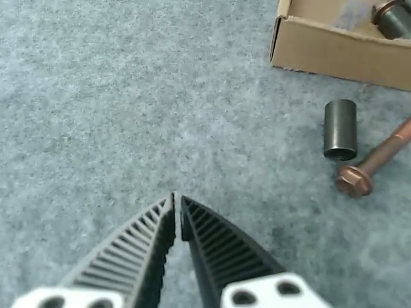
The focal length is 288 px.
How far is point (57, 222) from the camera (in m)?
0.181
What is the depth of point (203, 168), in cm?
18.5
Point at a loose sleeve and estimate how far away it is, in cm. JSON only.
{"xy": [339, 128], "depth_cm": 16.7}
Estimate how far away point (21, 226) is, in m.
0.181
